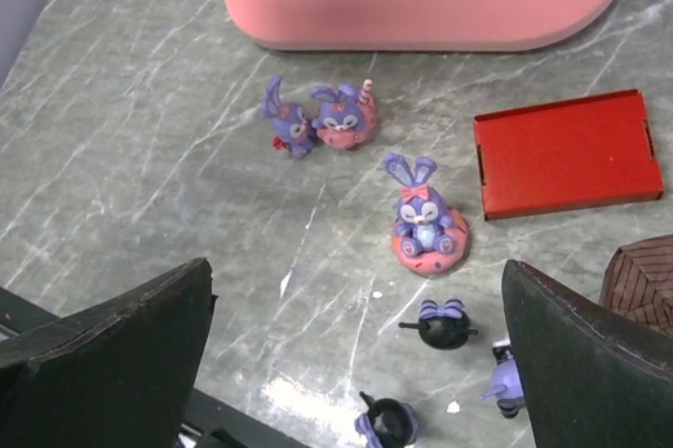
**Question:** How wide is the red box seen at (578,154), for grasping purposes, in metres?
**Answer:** 0.085 m

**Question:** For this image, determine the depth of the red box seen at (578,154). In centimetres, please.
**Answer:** 38.3 cm

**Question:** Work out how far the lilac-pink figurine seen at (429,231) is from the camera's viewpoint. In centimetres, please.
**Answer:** 39.9 cm

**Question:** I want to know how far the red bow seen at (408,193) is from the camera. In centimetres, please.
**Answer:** 38.4 cm

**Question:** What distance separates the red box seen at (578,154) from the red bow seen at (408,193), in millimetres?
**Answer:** 131 mm

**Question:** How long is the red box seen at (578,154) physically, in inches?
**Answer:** 5.0 in

